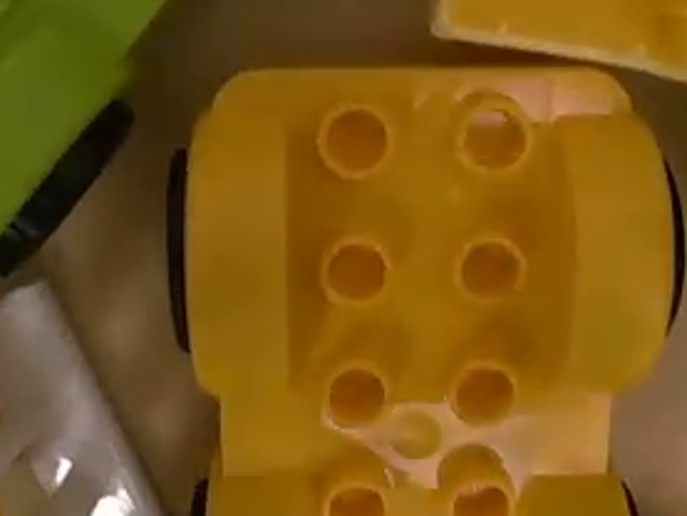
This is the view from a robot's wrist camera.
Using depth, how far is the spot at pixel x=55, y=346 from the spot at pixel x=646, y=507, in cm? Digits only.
9.6
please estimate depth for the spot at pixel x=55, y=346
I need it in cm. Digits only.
14.1
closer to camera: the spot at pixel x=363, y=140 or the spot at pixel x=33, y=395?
spot at pixel x=363, y=140
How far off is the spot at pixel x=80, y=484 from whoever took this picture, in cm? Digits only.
14.2
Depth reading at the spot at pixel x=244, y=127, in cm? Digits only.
11.3
